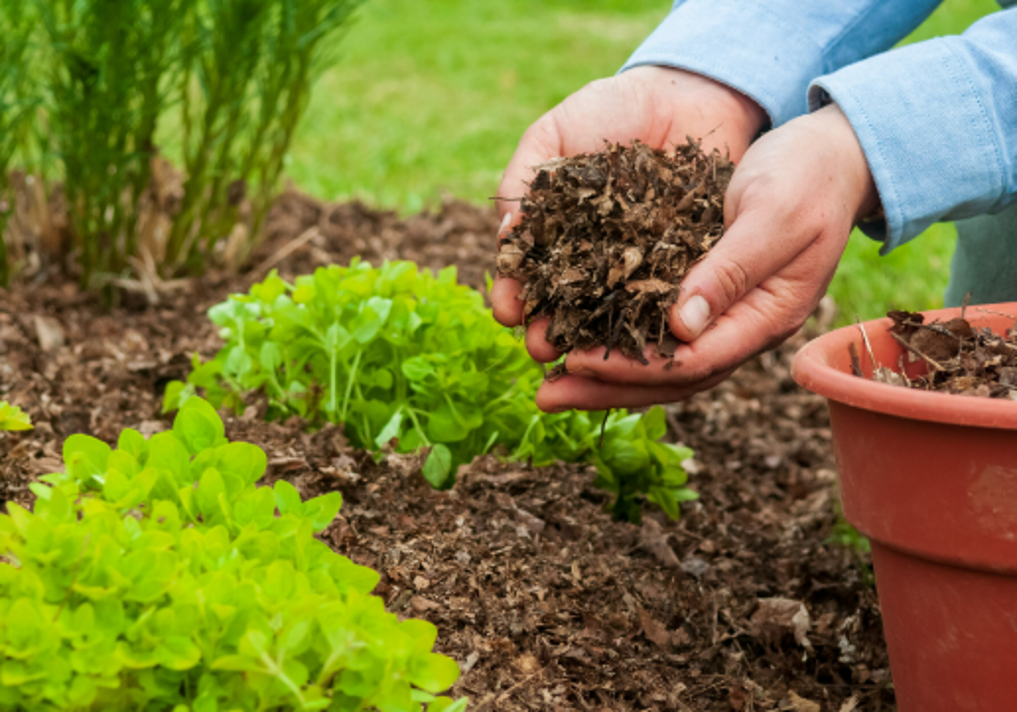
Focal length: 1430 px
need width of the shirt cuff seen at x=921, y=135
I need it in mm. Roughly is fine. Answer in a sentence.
To grasp the shirt cuff seen at x=921, y=135, the gripper must open about 91 millimeters.
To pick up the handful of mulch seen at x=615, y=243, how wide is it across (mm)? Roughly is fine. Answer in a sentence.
Width-wise, the handful of mulch seen at x=615, y=243 comes in at 111 millimeters.
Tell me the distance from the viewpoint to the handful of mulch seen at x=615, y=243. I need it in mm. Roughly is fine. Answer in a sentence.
Judging by eye, the handful of mulch seen at x=615, y=243 is 704 millimeters from the camera.
